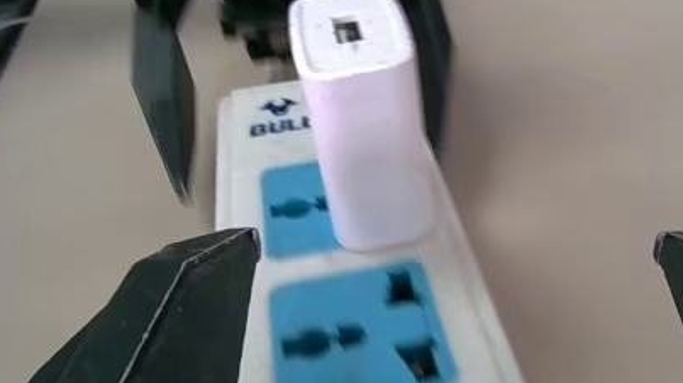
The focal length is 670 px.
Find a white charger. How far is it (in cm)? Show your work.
Position in the image: (361, 112)
Edge pixels: (310, 128), (421, 106)
Size in pixels = sqrt((421 - 310)^2 + (128 - 106)^2) = 113 px
Physical size ≈ 2.5 cm
Depth = focal length * physical size / size in pixels = 670 * 2.5 / 113 = 14.8 cm
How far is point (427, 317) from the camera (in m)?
0.148
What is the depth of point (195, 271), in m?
0.078
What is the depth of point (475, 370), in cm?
13.8
